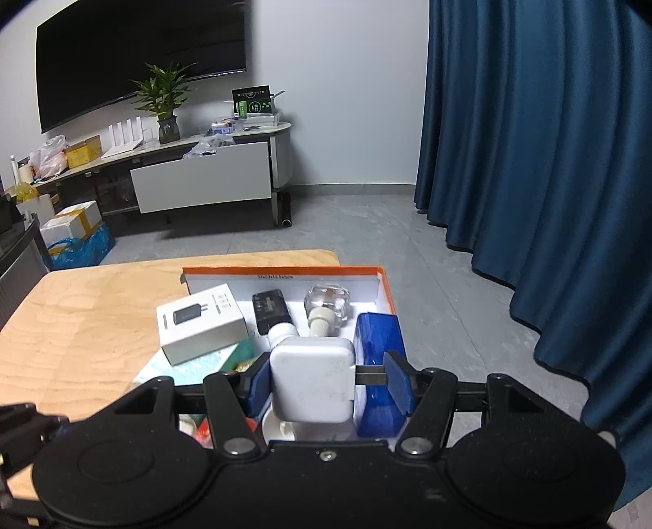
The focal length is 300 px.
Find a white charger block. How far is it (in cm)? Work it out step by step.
Position in the image: (313, 372)
Edges: (272, 379), (355, 379)
Size in pixels = 355 - 272 = 83 px
True size ≈ 3.3 cm
Distance = focal length * true size / size in pixels = 300 * 3.3 / 83 = 11.9 cm
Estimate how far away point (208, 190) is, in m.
1.099
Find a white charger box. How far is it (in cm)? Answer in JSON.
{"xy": [204, 322], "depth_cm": 22.0}
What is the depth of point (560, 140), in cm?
55.8
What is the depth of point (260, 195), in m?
1.143
